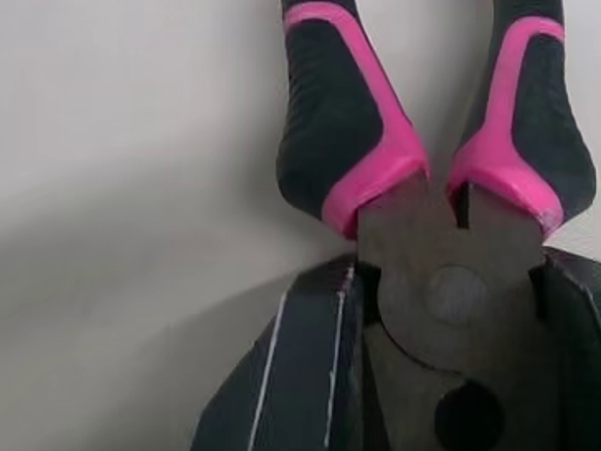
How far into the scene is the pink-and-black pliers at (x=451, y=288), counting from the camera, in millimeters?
82 millimeters
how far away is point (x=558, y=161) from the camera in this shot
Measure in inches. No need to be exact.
4 inches
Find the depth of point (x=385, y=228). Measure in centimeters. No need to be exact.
9 centimeters
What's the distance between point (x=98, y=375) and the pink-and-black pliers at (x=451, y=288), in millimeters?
55 millimeters
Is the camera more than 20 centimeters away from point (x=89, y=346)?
no
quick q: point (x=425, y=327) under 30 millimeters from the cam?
no
